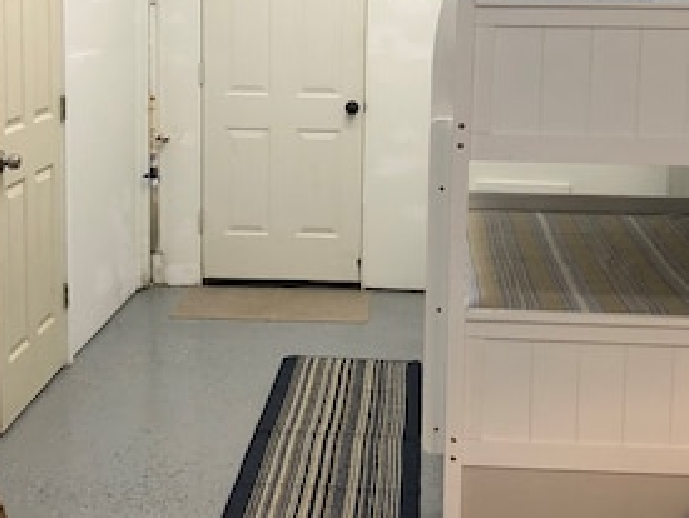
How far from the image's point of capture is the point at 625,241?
4.01 m

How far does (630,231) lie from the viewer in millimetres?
4198

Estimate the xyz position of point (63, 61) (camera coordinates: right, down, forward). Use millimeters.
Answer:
(-1038, -732, 4497)

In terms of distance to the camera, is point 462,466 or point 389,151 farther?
point 389,151

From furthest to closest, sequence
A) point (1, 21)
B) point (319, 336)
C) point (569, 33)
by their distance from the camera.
point (319, 336)
point (1, 21)
point (569, 33)

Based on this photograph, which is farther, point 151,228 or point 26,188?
point 151,228

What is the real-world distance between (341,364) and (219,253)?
4.44ft

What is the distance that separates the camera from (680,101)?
9.04 ft

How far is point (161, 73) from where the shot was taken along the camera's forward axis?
578 centimetres

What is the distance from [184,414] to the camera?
4266mm

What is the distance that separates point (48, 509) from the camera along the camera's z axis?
3475 millimetres

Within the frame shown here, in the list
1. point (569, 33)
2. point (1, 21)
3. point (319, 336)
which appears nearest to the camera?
point (569, 33)

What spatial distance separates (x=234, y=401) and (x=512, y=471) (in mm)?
1590

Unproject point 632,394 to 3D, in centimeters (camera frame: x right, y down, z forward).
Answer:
(68, 32, 293)

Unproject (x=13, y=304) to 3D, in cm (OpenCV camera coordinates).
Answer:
(-110, 15, 408)

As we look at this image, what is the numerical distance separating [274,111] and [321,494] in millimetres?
2627

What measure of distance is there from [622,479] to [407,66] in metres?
3.10

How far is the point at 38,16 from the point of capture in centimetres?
419

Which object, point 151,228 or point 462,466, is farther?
point 151,228

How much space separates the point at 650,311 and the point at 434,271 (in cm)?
58

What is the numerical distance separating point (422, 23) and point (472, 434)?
310 cm

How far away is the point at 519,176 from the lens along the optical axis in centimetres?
578

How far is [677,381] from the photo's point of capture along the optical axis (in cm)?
292
